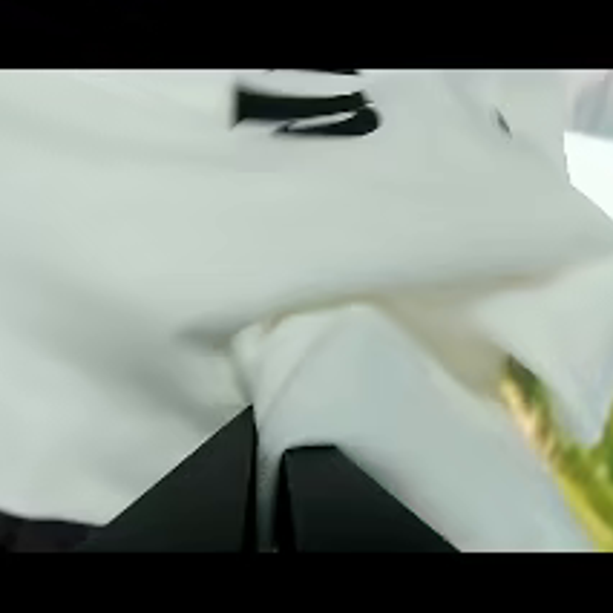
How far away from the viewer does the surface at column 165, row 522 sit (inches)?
4.8 inches
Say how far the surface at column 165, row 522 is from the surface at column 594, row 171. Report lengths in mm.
401 millimetres
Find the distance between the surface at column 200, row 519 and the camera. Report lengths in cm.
12.7 centimetres
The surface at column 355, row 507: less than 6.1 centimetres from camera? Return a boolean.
false
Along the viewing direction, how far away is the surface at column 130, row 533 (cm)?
12.3 centimetres
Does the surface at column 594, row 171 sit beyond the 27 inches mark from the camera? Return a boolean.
false
